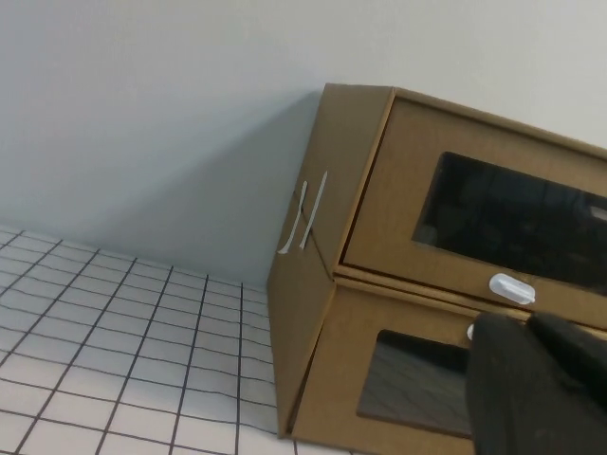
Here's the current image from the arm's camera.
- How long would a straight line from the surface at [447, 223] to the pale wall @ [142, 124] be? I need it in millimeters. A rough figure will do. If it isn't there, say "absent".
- 369 mm
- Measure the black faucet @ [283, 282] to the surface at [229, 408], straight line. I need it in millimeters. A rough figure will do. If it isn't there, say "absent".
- absent
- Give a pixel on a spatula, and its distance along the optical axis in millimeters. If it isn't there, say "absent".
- absent
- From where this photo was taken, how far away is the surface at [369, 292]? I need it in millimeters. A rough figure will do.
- 413 mm
